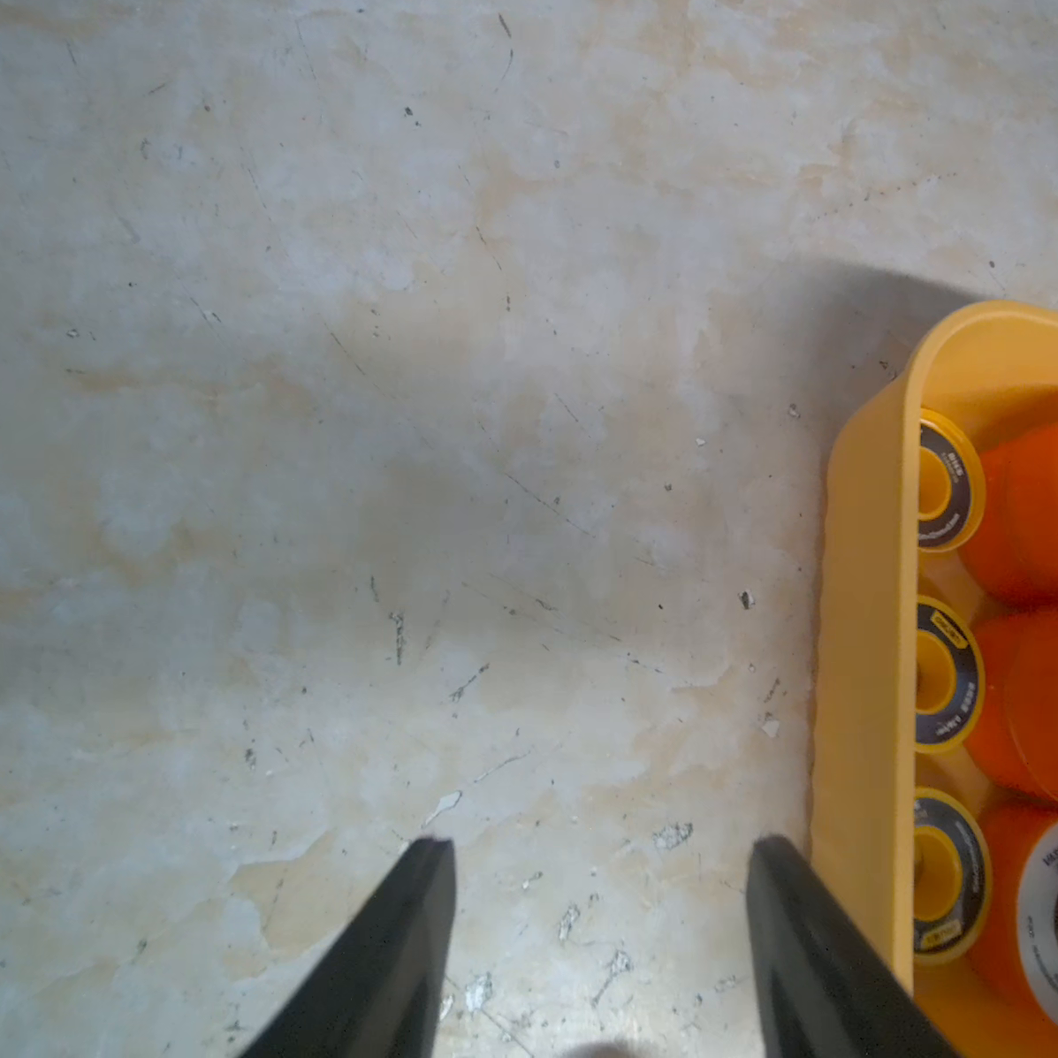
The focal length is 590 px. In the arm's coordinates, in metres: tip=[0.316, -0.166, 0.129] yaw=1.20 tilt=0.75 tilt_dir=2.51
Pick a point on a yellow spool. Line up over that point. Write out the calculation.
Yellow spool: pixel (953, 864)
Spot straight below the gripper: (536, 770)
Offset right in the image ≈ 0.145 m
Offset up in the image ≈ -0.031 m
Image right, in the arm's axes = (cos(yaw), sin(yaw)) = (cos(1.20), sin(1.20)) = (0.362, 0.932)
Image up, in the arm's axes = (-sin(yaw), cos(yaw)) = (-0.932, 0.362)
Move = offset right × image right + offset up × image up = 0.145 × (0.362, 0.932) + (-0.031) × (-0.932, 0.362) = (0.081, 0.124) m
Target = tip + move = (0.316, -0.166) + (0.081, 0.124) = (0.397, -0.042) m
Length of the move = √(0.081² + 0.124²) = 0.148 m
Lined up before moving (within 0.02 m)? 0.148 ≥ 0.02, so no
